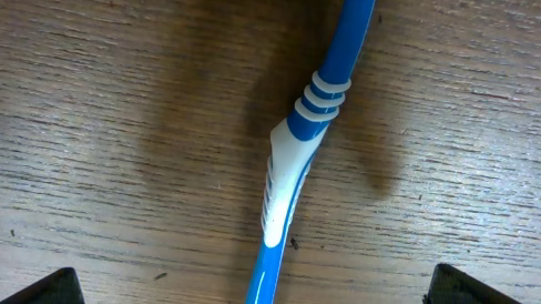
Question: What's the offset between my fingertips and the toothbrush, per axis of my own frame?
Answer: It's 9 millimetres to the right, 42 millimetres up and 2 millimetres forward.

